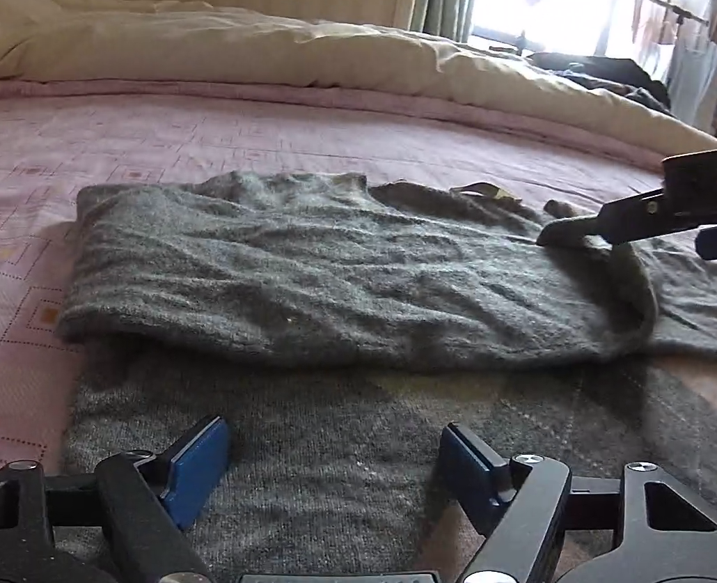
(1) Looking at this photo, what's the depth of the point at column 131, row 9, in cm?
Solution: The camera is 89.1 cm from the point at column 131, row 9.
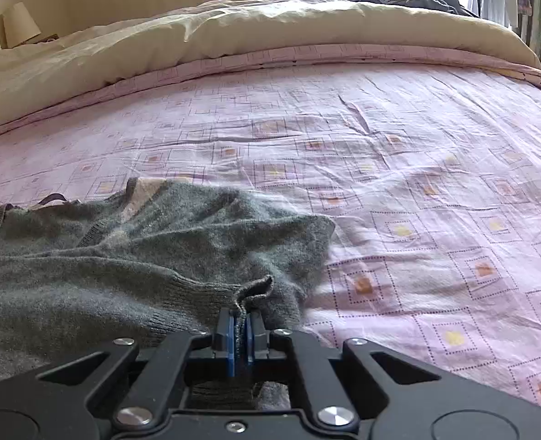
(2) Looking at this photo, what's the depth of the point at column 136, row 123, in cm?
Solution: The camera is 41.2 cm from the point at column 136, row 123.
